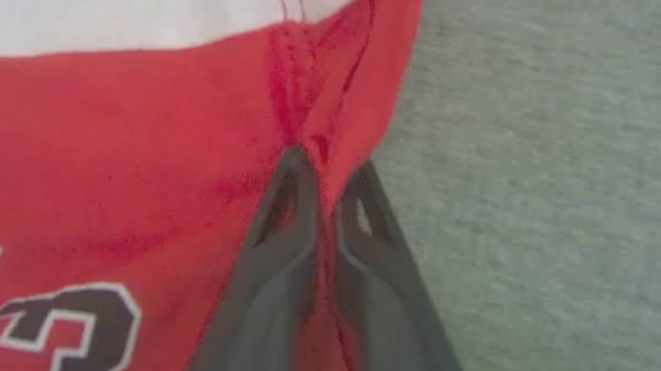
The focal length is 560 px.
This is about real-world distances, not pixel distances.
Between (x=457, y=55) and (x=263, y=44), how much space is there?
3.8 centimetres

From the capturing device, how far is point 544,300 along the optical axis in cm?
10.5

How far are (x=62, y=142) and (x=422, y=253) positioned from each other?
0.069 meters

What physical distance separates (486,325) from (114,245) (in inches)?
2.67

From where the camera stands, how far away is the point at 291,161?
0.292 ft

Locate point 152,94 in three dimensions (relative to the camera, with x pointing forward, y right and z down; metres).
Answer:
(0.100, -0.033, -0.017)

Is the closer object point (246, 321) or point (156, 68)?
point (246, 321)

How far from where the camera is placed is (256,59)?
0.097m

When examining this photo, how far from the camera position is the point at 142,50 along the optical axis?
100 mm

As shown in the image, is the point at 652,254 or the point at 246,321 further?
the point at 652,254

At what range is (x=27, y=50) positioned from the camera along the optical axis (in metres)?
0.101

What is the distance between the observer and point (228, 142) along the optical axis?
0.099 meters

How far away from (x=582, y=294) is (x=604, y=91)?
0.037m

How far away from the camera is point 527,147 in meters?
0.105

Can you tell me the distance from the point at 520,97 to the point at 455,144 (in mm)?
15

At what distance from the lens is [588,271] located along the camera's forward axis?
0.104 meters

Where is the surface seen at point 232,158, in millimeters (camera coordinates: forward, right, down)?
(99, -17, -5)

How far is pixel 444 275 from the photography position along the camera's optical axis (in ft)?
0.347

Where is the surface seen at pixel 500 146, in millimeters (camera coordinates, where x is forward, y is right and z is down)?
(105, 32, -8)

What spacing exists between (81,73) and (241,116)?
32 millimetres
